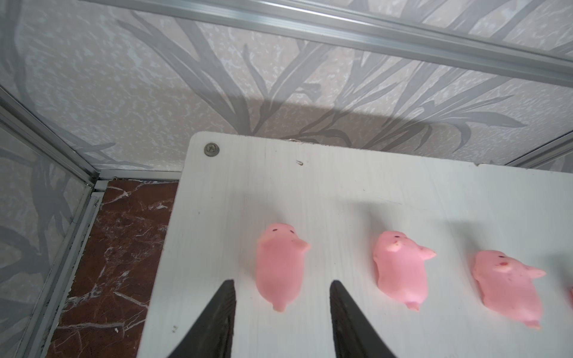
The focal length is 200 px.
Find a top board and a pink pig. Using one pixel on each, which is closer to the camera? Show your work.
Top board: pixel (345, 194), depth ≈ 18.0 cm
Pink pig: pixel (400, 256), depth ≈ 13.8 cm
Comparison: 13.8 < 18.0
Closer to the camera: pink pig
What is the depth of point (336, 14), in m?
0.25
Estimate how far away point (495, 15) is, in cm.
28.1
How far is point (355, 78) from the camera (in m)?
0.35
